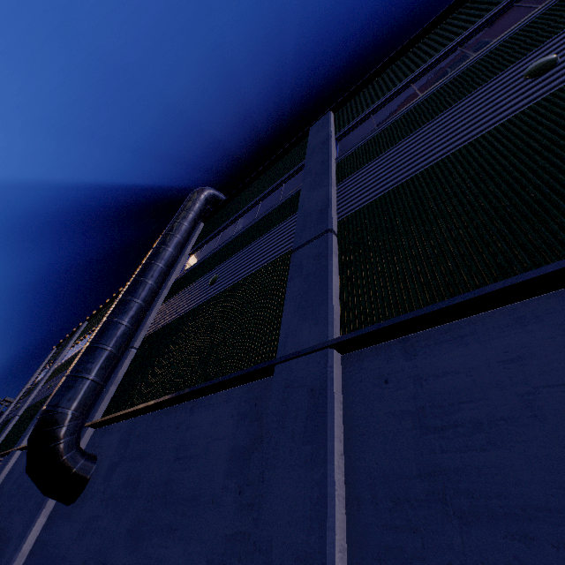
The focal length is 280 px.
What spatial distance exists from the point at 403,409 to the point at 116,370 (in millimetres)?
9197

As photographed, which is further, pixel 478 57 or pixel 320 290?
pixel 478 57

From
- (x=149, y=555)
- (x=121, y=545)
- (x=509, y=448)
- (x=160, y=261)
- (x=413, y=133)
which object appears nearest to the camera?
(x=509, y=448)

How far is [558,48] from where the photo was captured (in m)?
4.27

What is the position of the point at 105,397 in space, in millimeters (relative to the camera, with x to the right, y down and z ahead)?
(-5243, 3412, 8367)

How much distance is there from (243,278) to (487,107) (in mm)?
5722

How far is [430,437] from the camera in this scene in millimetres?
2422

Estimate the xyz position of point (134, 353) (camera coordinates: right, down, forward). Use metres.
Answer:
(-4.97, 2.39, 9.50)

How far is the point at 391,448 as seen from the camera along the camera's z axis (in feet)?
8.43

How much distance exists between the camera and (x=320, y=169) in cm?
739

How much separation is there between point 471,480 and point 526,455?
1.35ft

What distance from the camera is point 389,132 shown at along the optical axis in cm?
644

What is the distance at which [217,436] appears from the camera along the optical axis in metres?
4.26

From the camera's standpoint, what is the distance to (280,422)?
11.0ft

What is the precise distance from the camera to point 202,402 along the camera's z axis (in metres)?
5.08

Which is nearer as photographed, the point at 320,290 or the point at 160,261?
the point at 320,290

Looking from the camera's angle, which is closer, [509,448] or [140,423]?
[509,448]

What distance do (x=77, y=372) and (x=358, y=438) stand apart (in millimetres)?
7205

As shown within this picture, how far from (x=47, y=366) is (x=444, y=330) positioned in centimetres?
3190

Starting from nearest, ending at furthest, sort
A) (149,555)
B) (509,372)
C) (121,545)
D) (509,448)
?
1. (509,448)
2. (509,372)
3. (149,555)
4. (121,545)

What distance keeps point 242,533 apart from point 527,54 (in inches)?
319

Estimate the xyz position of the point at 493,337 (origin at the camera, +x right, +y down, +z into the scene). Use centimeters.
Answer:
(190, 50, 255)

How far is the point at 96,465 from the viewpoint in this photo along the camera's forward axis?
6441 mm
